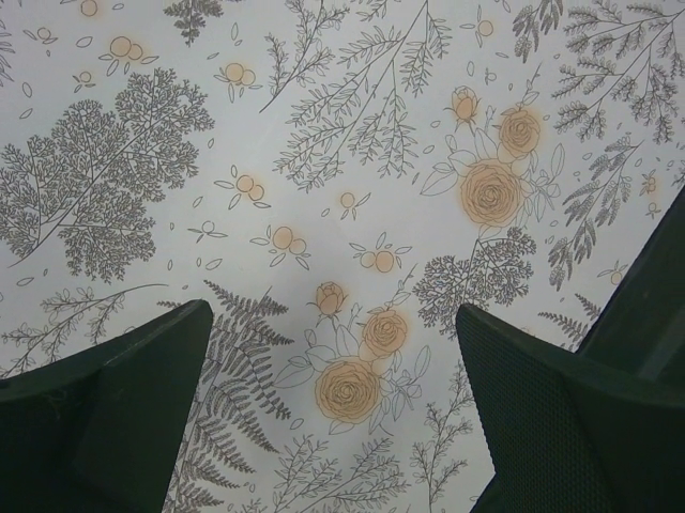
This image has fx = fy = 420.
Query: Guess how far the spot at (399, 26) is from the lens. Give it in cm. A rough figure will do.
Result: About 24 centimetres.
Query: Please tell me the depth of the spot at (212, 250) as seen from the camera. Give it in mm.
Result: 234 millimetres or so.
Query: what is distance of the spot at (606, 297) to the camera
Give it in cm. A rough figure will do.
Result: It's 27 centimetres away.
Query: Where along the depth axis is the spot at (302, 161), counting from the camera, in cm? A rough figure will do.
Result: Estimated at 24 centimetres.
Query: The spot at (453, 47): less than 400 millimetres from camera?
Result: Yes.
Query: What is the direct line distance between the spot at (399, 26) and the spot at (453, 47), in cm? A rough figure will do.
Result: Approximately 3 centimetres.
